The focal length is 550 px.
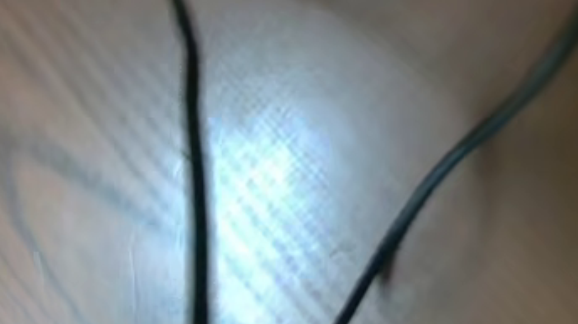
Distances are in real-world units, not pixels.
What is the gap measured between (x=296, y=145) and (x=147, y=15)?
7.4 centimetres

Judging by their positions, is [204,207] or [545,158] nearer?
[545,158]

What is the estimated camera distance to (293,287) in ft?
0.682

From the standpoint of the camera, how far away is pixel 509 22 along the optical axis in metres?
0.165

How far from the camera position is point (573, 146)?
16.5 centimetres

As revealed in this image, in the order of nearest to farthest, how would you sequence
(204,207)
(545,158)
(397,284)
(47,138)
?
(545,158)
(397,284)
(204,207)
(47,138)

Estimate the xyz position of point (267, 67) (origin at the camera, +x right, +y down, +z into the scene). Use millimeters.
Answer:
(-7, -33, 196)

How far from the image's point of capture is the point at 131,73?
21.5 centimetres

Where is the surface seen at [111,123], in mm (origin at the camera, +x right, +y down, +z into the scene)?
(-70, -15, 223)

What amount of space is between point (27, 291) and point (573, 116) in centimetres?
24.1

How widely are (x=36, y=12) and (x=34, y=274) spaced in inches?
4.54

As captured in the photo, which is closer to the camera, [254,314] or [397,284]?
[397,284]

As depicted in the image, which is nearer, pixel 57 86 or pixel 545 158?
pixel 545 158

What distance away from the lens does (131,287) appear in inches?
9.26

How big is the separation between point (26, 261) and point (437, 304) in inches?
7.28

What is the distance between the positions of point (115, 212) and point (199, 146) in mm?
51

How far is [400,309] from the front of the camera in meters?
0.194

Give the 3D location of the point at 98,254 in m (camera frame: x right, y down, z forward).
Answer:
(-0.082, 0.040, 0.238)

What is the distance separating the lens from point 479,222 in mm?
179

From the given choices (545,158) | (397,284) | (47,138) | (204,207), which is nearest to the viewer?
(545,158)

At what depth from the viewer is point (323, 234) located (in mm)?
200

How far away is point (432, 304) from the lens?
7.47 inches

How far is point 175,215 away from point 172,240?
1.1 centimetres
